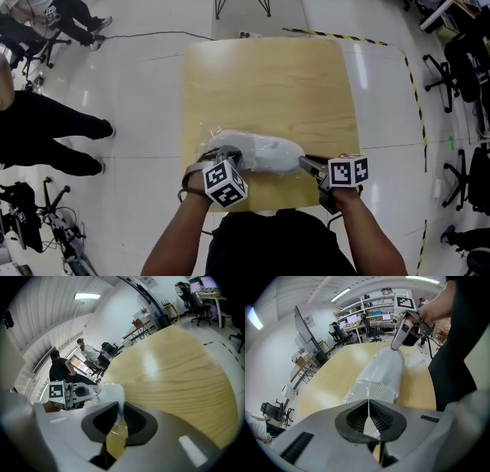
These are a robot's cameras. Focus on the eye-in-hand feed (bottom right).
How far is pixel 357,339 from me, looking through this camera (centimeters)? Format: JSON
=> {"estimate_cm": 249.4}
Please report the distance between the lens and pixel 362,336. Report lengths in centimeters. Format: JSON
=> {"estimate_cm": 244.7}
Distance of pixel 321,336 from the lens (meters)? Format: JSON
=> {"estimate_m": 2.100}
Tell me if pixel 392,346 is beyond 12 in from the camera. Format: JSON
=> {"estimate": false}
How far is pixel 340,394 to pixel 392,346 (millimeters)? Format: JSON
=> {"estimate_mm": 247}
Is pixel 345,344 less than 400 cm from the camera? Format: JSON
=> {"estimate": true}
